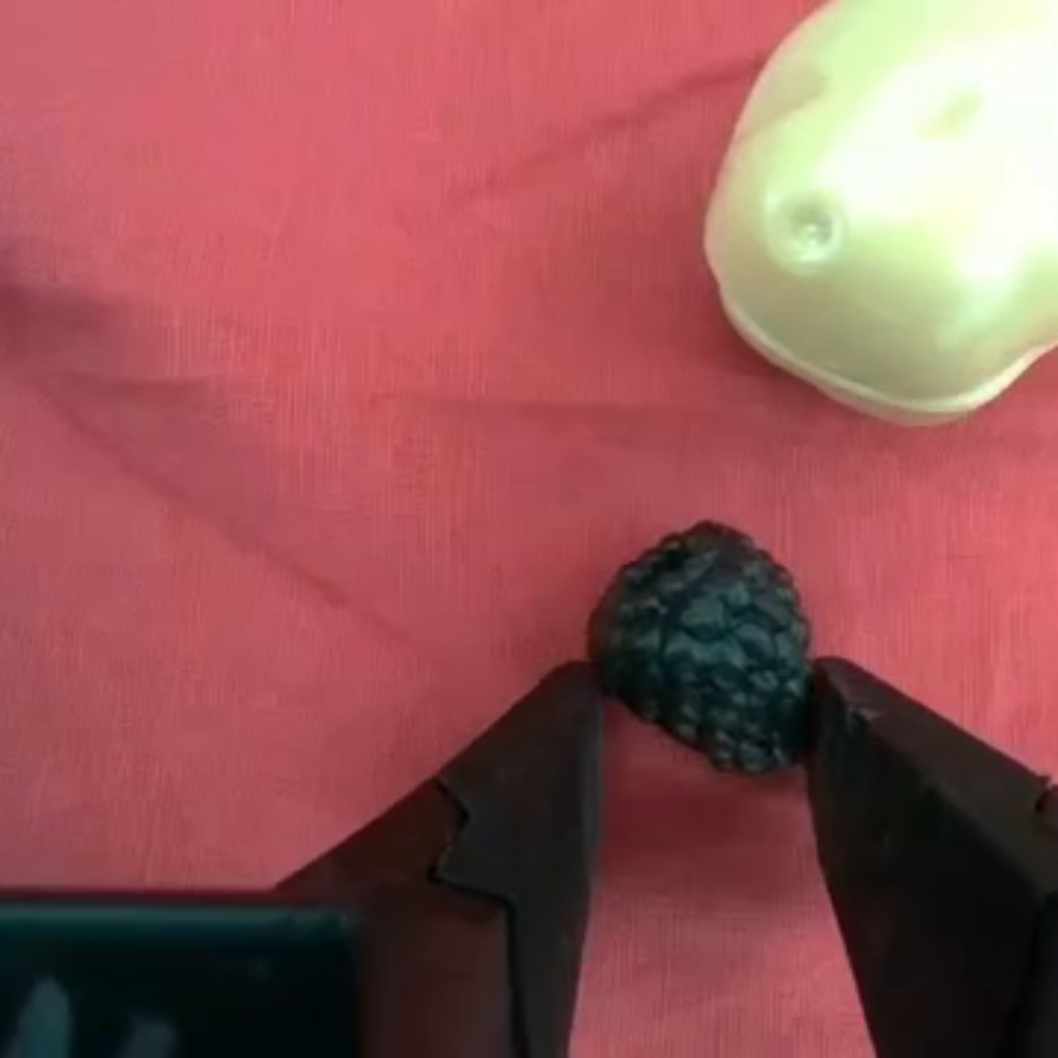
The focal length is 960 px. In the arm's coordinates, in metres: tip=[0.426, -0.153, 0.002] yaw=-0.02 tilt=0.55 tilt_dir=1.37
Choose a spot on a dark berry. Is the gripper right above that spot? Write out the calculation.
Dark berry: at (700, 645)
Where the gripper would land: (678, 705)
Gap right in the image ≈ 0.001 m
Gap up in the image ≈ 0.006 m
Image right, in the arm's axes = (cos(yaw), sin(yaw)) = (cos(-0.02), sin(-0.02)) = (1.000, -0.020)
Image up, in the arm's axes = (-sin(yaw), cos(yaw)) = (0.020, 1.000)
Move = gap right * image right + gap up * image up = 0.001 * (1.000, -0.020) + 0.006 * (0.020, 1.000) = (0.001, 0.006) m
Goal = tip + move = (0.426, -0.153) + (0.001, 0.006) = (0.427, -0.147) m
Distance to move = sqrt(0.001^2 + 0.006^2) = 0.006 m
Lined up (within 0.02 m)? 0.006 < 0.02, so yes
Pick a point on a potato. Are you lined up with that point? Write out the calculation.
Potato: at (956, 195)
Where the gripper would land: (678, 705)
Gap right in the image ≈ 0.022 m
Gap up in the image ≈ 0.047 m
Image right, in the arm's axes = (cos(yaw), sin(yaw)) = (cos(-0.02), sin(-0.02)) = (1.000, -0.020)
Image up, in the arm's axes = (-sin(yaw), cos(yaw)) = (0.020, 1.000)
Move = gap right * image right + gap up * image up = 0.022 * (1.000, -0.020) + 0.047 * (0.020, 1.000) = (0.023, 0.047) m
Goal = tip + move = (0.426, -0.153) + (0.023, 0.047) = (0.449, -0.106) m
Distance to move = sqrt(0.023^2 + 0.047^2) = 0.052 m
Lined up (within 0.02 m)? 0.052 >= 0.02, so no
